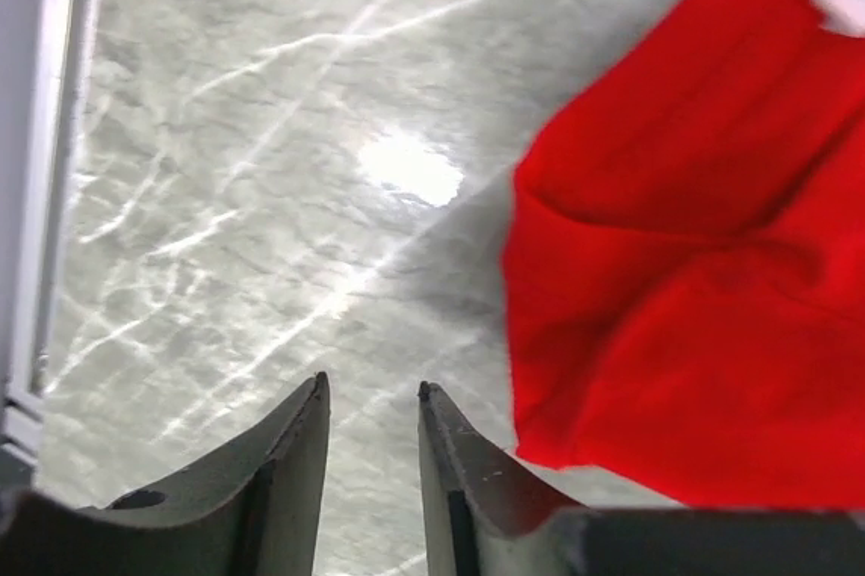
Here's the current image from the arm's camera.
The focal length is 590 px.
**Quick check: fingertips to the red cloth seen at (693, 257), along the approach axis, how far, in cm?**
About 2.4 cm, forward only.

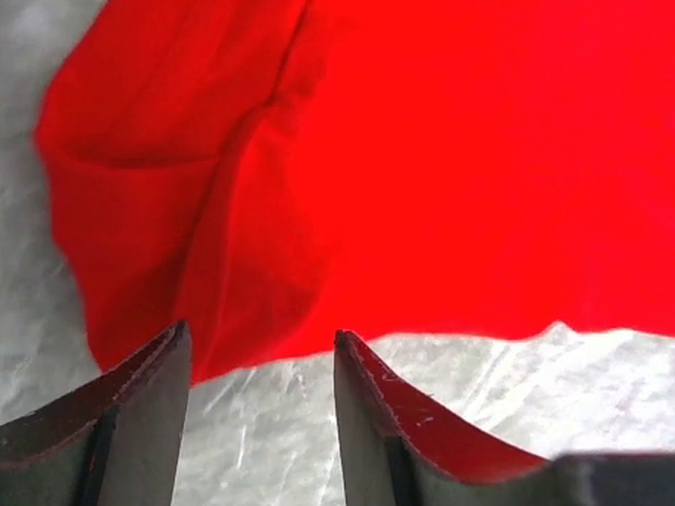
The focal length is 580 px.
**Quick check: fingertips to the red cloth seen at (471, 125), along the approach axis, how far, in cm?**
About 8.4 cm, forward only.

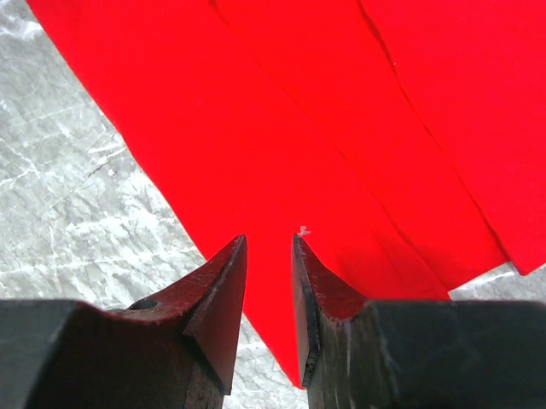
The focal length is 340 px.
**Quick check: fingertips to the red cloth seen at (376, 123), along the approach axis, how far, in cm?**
About 8.4 cm, forward only.

